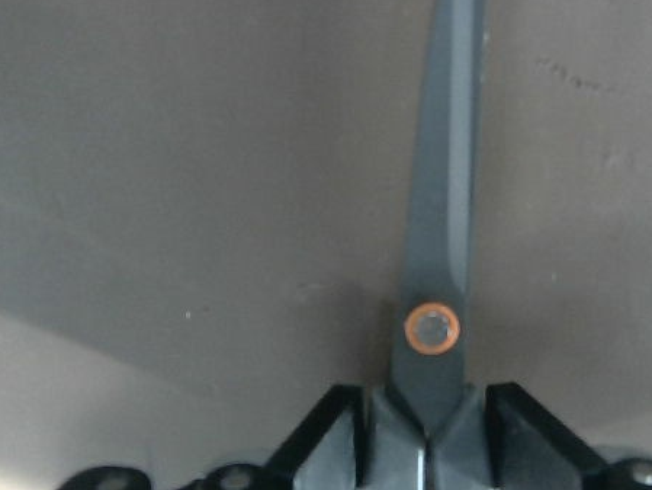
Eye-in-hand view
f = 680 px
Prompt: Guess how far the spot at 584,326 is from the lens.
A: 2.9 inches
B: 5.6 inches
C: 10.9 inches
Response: B

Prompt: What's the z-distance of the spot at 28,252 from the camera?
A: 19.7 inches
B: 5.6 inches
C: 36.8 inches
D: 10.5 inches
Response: B

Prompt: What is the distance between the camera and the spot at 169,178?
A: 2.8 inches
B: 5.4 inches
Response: B

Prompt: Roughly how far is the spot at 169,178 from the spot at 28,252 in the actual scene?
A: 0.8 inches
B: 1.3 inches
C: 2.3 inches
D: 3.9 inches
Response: B

